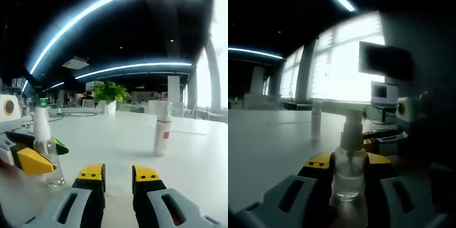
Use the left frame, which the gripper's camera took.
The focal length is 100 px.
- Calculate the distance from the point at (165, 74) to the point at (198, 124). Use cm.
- It comes to 429.6cm.
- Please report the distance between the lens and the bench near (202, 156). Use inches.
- Depth: 6.2in.
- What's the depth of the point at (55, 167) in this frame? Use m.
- I'd say 0.088m.
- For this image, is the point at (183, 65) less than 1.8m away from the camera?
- No.
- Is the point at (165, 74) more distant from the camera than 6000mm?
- No.
